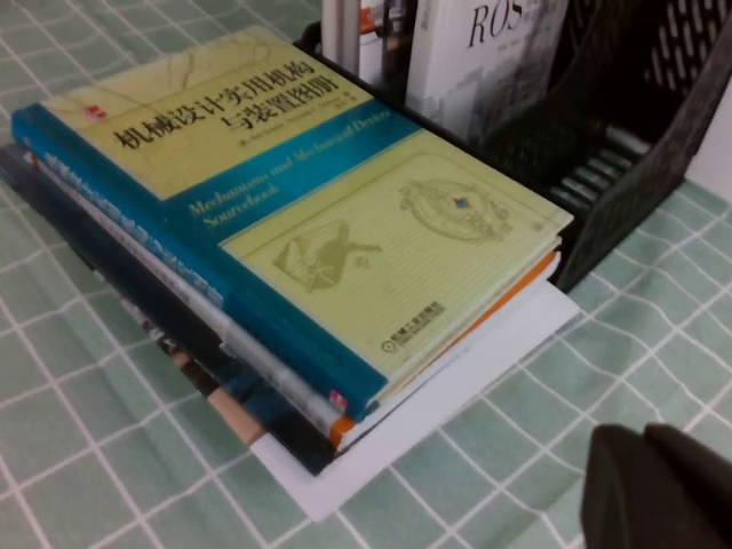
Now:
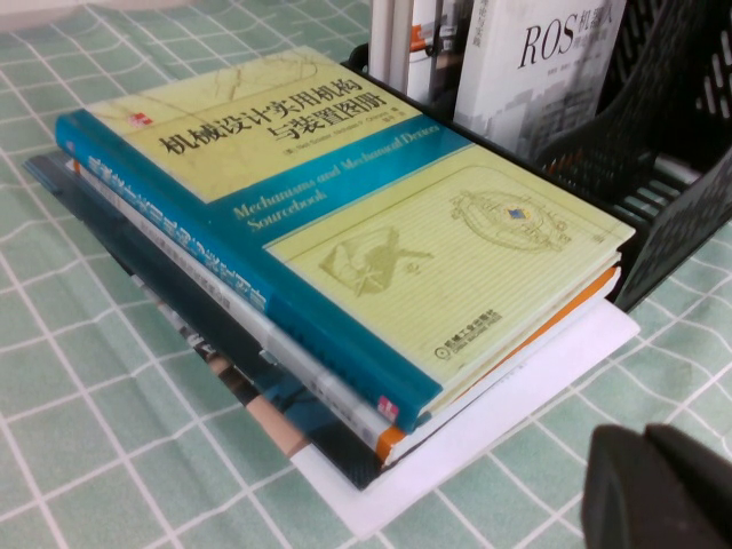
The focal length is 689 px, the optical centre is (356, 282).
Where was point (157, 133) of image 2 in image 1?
[111, 127]
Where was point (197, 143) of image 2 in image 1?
[151, 136]
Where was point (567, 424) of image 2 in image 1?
[513, 400]
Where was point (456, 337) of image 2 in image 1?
[402, 331]
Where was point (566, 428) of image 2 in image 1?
[512, 403]
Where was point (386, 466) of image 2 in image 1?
[338, 452]
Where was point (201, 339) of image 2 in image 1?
[163, 333]
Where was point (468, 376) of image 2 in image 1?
[413, 367]
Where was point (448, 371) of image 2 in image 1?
[394, 364]
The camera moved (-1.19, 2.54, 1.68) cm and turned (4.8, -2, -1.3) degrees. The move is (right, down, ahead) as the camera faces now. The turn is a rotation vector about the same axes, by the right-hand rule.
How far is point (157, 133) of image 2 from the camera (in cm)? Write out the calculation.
Match in image 1: (111, 127)
Lens distortion: small
Without the rotation = (111, 127) rotated by (-4.8, 2, 1.3) degrees = (144, 183)
Parallax in y = 183 - 133 = 50 px
Pixels from centre = 183 - 282 = -99 px
Depth = (focal length * move down - pixels from centre * move ahead) / parallax = (689 * 2.54 - (-99) * 1.68) / 50 = (1750.06 - (-166.32)) / 50 = 1916.38 / 50 = 38.3 cm
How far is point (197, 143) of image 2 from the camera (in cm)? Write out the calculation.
Match in image 1: (151, 136)
Lens distortion: small
Without the rotation = (151, 136) rotated by (-4.8, 2, 1.3) degrees = (182, 192)
Parallax in y = 192 - 143 = 49 px
Pixels from centre = 192 - 282 = -90 px
Depth = (focal length * move down - pixels from centre * move ahead) / parallax = (689 * 2.54 - (-90) * 1.68) / 49 = (1750.06 - (-151.2)) / 49 = 1901.26 / 49 = 38.8 cm
